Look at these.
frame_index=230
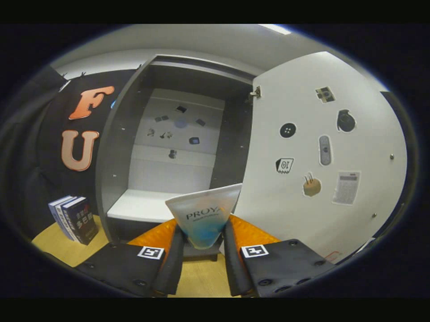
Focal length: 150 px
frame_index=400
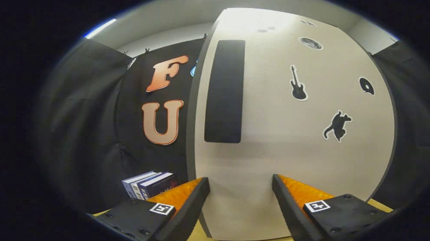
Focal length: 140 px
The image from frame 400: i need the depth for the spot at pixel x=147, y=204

7.5 centimeters

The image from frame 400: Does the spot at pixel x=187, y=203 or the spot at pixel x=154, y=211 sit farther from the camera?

The spot at pixel x=187, y=203

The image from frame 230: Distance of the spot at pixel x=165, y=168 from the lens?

65.7 centimeters

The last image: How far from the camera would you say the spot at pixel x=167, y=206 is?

7.6 centimeters

